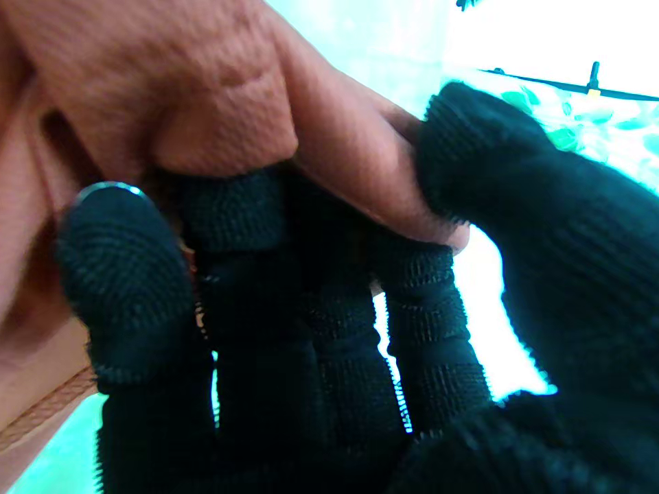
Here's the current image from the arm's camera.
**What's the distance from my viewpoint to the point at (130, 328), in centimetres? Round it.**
~8 centimetres

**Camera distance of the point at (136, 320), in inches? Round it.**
~3 inches

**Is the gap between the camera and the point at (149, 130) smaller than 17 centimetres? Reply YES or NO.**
YES

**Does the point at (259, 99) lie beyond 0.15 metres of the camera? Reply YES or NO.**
NO

